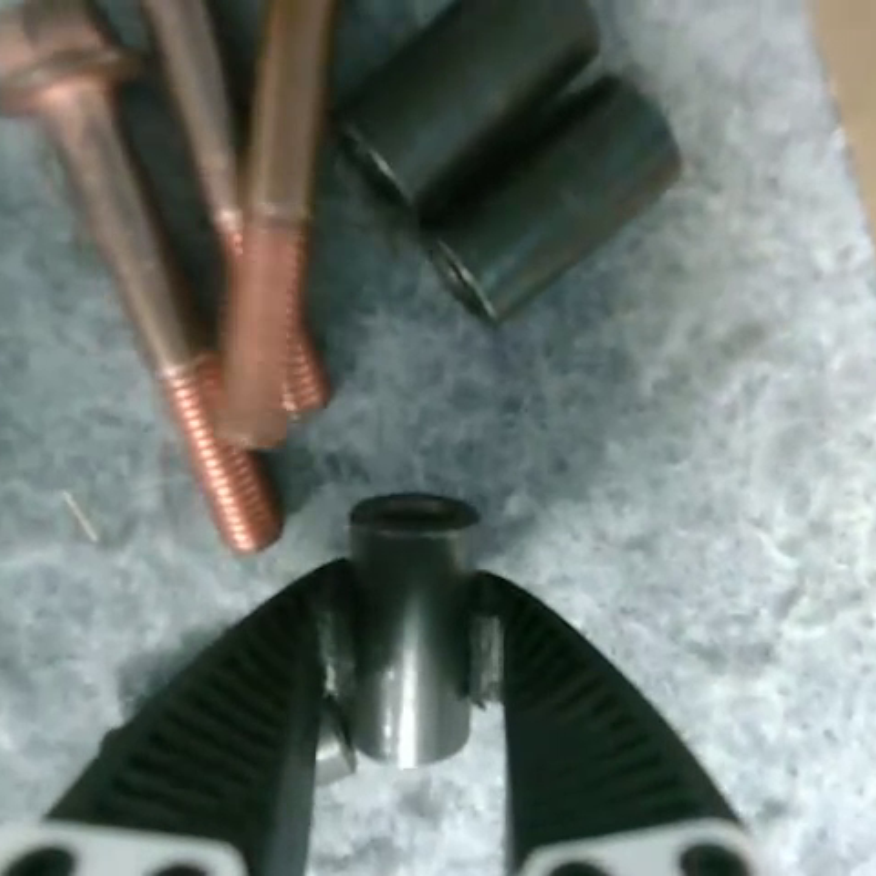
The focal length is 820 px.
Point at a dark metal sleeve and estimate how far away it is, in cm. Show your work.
Pixel: (409, 539)
Opposite edges: (411, 767), (414, 495)
Span in the image = √((414 - 411)² + (767 - 495)²) = 272 px
Physical span ≈ 3.7 cm
Distance from the camera = focal length · physical span / span in the image = 820 · 3.7 / 272 = 11.2 cm
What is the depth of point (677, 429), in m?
0.133
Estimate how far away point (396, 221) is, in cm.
12.1
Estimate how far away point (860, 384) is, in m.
0.136
